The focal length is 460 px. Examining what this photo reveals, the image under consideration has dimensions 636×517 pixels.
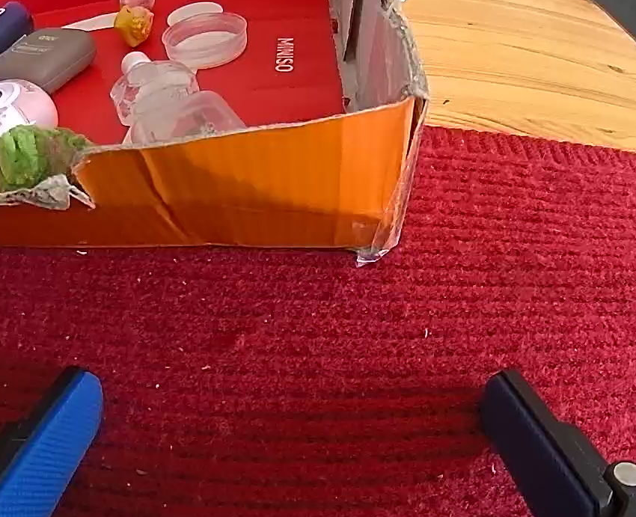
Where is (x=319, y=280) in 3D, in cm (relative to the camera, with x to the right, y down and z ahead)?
(0.0, 0.6, 13.1)

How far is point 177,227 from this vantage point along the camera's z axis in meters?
0.117

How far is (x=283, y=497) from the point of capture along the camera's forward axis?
9.5cm

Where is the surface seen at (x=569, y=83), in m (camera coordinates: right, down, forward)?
(0.145, -0.098, 0.223)

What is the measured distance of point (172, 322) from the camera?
0.120 metres

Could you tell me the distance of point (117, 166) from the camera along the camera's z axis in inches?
3.25

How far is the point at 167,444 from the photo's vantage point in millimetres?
101

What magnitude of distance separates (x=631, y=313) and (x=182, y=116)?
165 mm

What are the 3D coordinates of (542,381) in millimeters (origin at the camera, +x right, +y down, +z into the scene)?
(62, 34, 115)

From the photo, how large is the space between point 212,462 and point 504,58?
0.808 feet

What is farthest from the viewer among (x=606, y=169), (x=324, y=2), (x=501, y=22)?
(x=501, y=22)

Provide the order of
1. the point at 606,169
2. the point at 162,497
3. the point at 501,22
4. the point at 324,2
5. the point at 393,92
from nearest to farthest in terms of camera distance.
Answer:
the point at 162,497
the point at 393,92
the point at 606,169
the point at 324,2
the point at 501,22

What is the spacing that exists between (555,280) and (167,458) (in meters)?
0.124

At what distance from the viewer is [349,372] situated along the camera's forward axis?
11.5cm

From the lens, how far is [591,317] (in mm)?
127

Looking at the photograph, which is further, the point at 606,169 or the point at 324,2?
the point at 324,2

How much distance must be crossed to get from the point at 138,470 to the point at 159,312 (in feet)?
0.146

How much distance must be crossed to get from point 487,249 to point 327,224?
0.183 feet

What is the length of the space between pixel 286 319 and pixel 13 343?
81mm

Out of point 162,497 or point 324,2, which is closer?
point 162,497

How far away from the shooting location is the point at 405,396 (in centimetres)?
11.2

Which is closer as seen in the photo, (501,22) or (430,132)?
(430,132)

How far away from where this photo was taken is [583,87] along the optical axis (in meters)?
0.223
